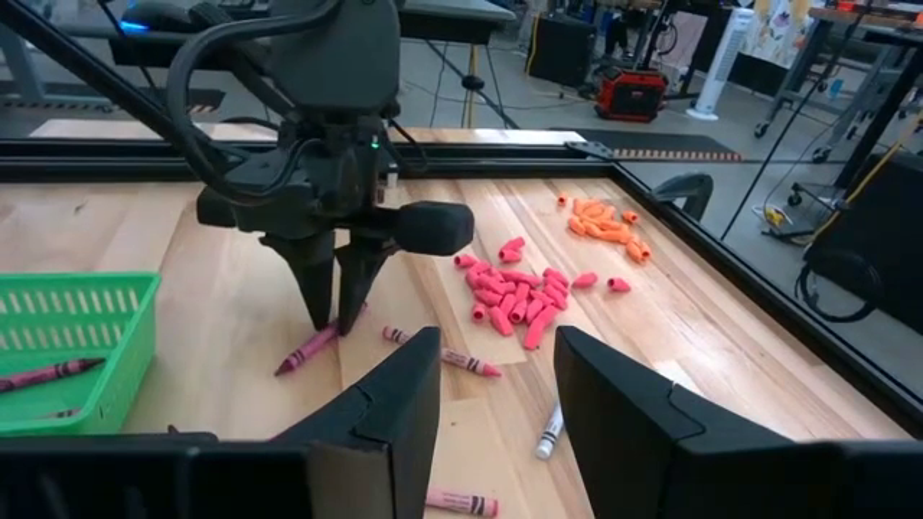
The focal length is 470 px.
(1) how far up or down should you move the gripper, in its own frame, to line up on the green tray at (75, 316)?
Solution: down by 3.1 inches
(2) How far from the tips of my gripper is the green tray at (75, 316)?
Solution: 12.1 inches
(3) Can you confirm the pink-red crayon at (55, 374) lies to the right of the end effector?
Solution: no
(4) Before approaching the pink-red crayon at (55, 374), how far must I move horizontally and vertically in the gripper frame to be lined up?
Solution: left by 10.1 inches, then down by 4.2 inches
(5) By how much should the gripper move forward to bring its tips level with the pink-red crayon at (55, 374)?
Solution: 5.6 inches
